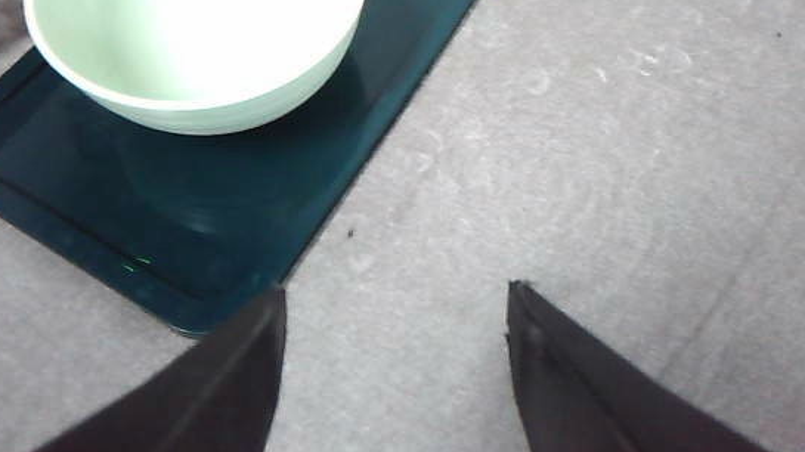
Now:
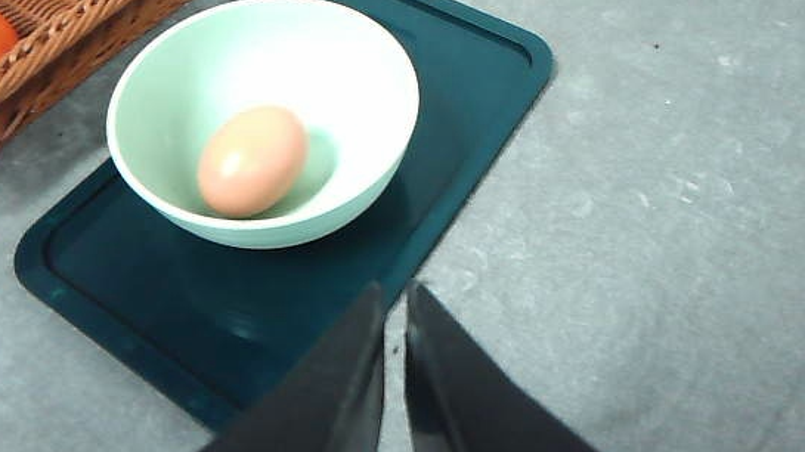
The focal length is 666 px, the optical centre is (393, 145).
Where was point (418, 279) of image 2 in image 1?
[373, 164]
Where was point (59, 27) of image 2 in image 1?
out of view
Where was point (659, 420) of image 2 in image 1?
[614, 287]
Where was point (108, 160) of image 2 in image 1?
[32, 48]
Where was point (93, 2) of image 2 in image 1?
out of view
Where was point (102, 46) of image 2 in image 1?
out of view
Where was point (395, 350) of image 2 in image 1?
[350, 234]
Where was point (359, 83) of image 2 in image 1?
out of view
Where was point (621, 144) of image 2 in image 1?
[580, 19]
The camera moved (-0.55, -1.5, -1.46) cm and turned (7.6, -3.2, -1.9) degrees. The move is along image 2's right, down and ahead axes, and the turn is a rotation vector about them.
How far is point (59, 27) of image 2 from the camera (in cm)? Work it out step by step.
Same point in image 1: out of view, so can't triangulate
Estimated depth ≈ 31.5 cm
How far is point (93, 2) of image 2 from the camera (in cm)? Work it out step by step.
Same point in image 1: out of view, so can't triangulate
Estimated depth ≈ 32.8 cm
